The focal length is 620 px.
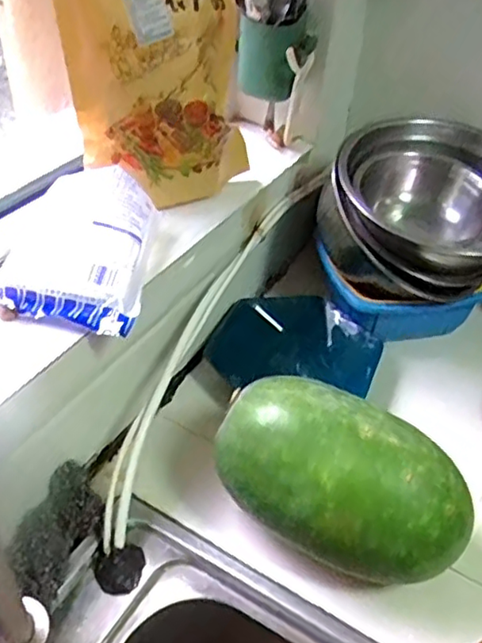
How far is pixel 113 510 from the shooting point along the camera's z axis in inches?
23.34

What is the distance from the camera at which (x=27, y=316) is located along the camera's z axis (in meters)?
0.544

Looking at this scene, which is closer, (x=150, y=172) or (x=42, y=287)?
(x=42, y=287)

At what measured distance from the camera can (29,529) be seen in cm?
55.8

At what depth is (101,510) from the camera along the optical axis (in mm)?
589

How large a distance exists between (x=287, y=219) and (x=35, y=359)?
0.442m

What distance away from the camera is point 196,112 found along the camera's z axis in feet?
2.088

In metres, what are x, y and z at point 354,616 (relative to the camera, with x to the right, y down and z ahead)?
(0.102, 0.265, 0.560)

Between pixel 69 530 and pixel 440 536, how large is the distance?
327 mm

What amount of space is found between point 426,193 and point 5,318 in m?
0.523

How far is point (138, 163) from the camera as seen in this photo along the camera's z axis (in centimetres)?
64.4

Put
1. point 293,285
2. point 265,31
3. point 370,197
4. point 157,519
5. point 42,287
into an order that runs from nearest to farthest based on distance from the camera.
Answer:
point 42,287 < point 157,519 < point 265,31 < point 370,197 < point 293,285

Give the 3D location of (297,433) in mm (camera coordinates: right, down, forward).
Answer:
(47, 93, 518)

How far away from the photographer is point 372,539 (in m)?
0.508

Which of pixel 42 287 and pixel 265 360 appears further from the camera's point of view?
pixel 265 360

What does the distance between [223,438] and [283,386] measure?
0.234 feet

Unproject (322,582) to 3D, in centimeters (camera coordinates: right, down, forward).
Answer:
(7.6, 24.4, 58.4)

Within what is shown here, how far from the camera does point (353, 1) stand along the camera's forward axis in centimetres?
73.4

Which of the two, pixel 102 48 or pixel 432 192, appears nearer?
pixel 102 48

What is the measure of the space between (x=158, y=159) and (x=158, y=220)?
0.067m

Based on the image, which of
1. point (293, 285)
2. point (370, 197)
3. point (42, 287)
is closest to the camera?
point (42, 287)

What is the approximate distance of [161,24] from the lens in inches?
22.90

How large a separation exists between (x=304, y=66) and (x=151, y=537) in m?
0.560
